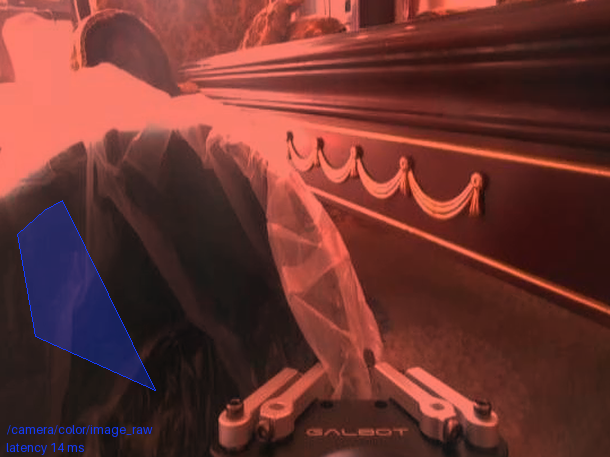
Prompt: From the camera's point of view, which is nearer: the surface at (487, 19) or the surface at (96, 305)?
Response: The surface at (96, 305).

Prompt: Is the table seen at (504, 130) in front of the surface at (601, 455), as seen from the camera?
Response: Yep.

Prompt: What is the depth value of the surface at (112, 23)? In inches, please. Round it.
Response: About 57 inches.

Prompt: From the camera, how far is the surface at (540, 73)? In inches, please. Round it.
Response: About 13 inches.

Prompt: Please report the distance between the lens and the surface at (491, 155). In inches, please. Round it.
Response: About 15 inches.

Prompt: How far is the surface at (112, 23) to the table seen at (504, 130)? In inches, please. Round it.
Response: About 59 inches.

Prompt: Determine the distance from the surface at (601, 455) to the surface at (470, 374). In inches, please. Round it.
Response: About 9 inches.

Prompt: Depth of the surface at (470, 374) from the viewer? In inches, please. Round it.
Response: About 30 inches.

